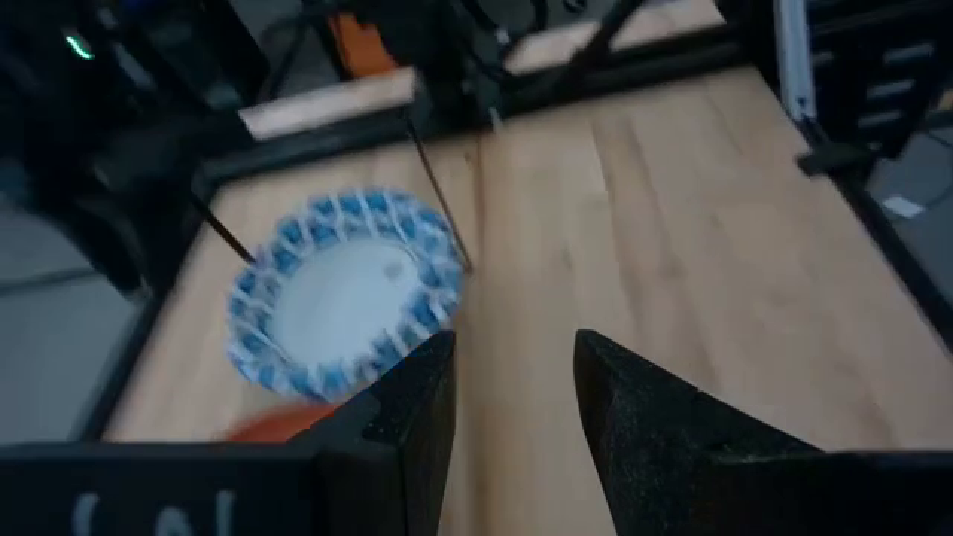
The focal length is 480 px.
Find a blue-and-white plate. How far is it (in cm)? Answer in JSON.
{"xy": [346, 295], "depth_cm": 41.5}
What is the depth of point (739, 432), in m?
0.061
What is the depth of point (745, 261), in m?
0.417
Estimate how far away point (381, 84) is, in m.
0.767
